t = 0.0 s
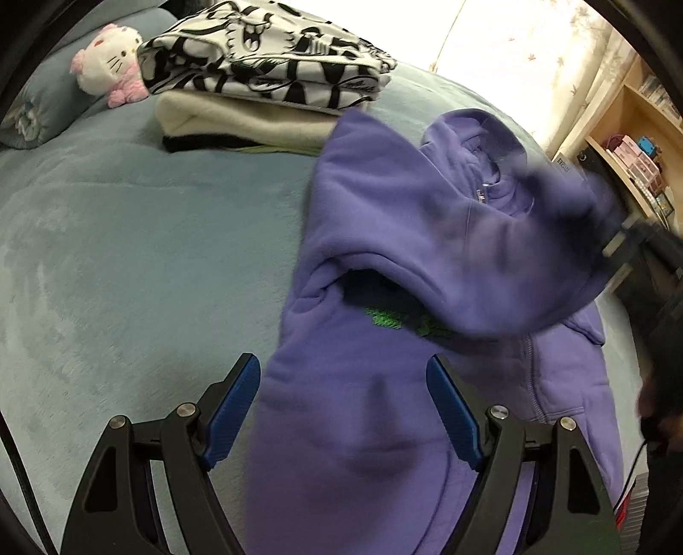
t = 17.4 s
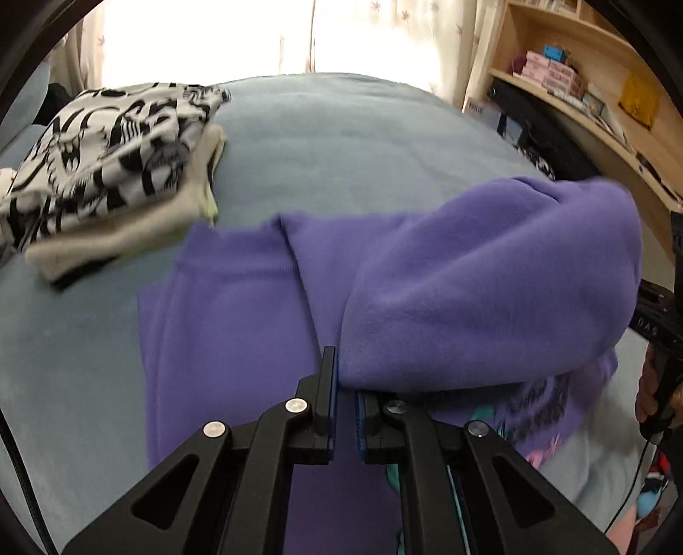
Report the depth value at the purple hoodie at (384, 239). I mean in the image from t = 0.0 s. 15.8 cm
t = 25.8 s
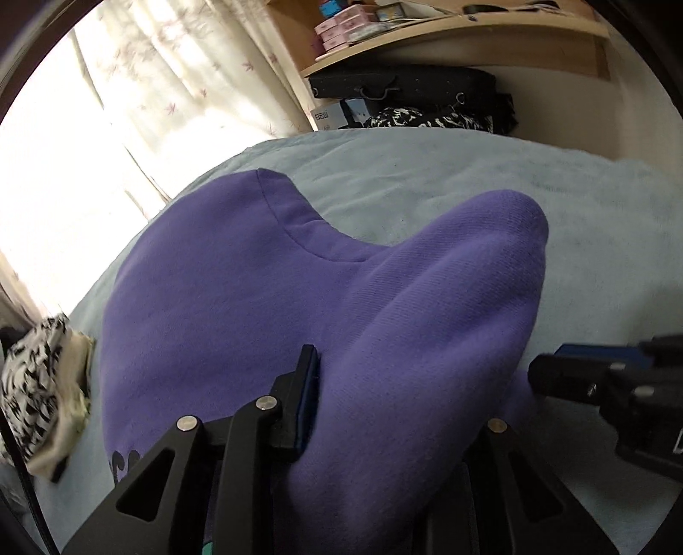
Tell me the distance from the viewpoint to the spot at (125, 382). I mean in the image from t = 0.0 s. 11.4 cm
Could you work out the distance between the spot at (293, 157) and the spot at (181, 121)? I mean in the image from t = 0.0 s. 14.3 cm
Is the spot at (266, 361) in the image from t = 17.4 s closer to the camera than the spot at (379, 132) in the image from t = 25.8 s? yep
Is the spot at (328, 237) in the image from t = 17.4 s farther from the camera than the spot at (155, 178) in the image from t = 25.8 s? nope
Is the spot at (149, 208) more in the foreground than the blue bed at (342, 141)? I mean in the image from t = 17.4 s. yep
